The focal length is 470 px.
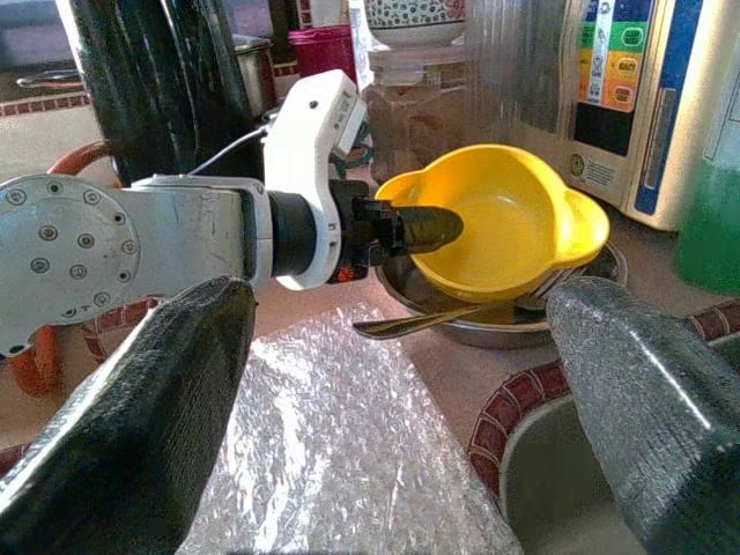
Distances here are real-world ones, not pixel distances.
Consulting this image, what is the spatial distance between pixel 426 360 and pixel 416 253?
6.6 centimetres

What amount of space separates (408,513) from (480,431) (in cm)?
7.0

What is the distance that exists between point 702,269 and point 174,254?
32.6cm

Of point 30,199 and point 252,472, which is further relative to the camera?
point 252,472

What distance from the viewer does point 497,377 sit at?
0.860 ft

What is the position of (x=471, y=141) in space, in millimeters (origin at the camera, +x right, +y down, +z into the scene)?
(99, -121, 434)

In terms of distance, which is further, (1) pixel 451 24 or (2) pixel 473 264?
(1) pixel 451 24

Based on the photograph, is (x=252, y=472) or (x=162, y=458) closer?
(x=162, y=458)

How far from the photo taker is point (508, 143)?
420mm

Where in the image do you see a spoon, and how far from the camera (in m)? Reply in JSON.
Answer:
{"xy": [428, 320], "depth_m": 0.254}

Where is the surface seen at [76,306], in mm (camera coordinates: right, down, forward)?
(-110, 14, 175)

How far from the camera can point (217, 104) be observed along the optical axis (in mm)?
422

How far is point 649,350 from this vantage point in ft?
0.22

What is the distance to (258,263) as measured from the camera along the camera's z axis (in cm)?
22.0

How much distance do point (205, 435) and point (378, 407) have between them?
0.17m

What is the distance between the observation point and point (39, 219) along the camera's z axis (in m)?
0.16

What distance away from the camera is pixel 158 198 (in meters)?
0.19

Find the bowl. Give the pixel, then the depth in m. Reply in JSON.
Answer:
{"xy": [503, 226], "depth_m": 0.314}

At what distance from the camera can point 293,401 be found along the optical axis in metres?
0.24
